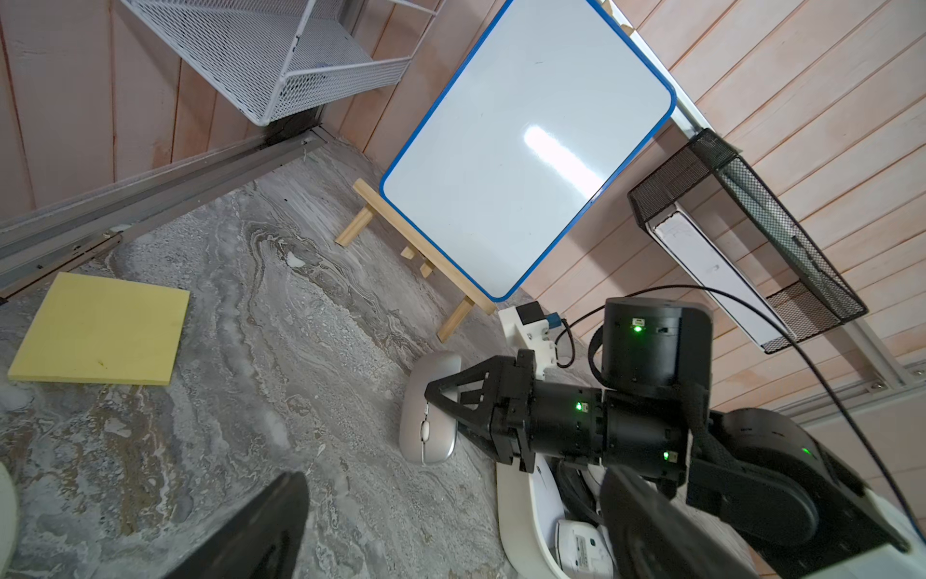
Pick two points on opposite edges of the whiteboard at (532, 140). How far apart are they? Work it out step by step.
Physical span: about 20.6 cm
Endpoints: (456, 72), (596, 197)
Apparent span = sqrt((596 - 456)^2 + (197 - 72)^2) = 188 px
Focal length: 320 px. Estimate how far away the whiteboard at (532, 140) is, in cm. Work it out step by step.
Depth = focal length * physical span / apparent span = 320 * 20.6 / 188 = 35.1 cm
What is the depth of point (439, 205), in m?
0.39
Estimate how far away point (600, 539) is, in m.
0.36
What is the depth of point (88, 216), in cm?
29.5
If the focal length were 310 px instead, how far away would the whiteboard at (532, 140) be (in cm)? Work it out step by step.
Depth = focal length * physical span / apparent span = 310 * 20.6 / 188 = 34.0 cm
